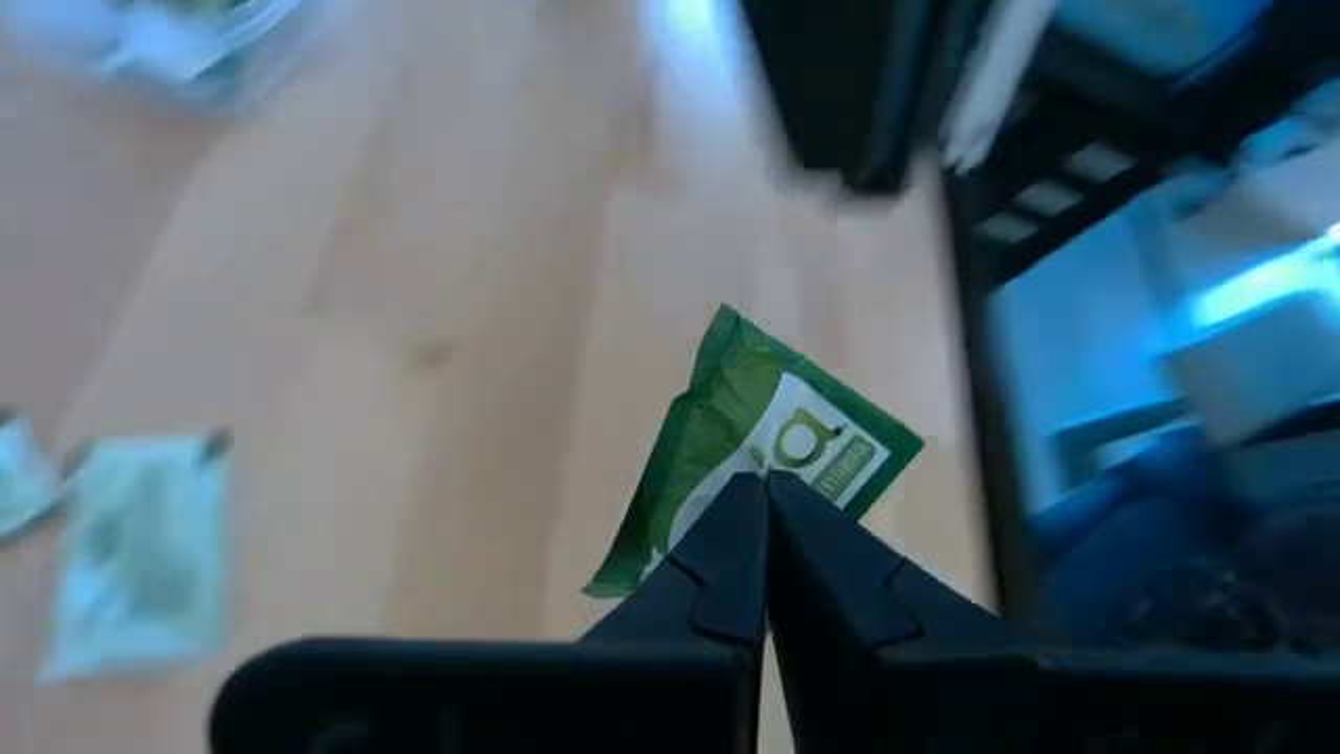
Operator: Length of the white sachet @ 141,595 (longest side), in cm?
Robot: 6.2 cm.
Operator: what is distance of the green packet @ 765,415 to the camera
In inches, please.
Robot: 4.6 in.
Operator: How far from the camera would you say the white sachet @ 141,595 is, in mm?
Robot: 178 mm.
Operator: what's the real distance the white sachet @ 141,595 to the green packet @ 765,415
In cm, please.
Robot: 17.6 cm.
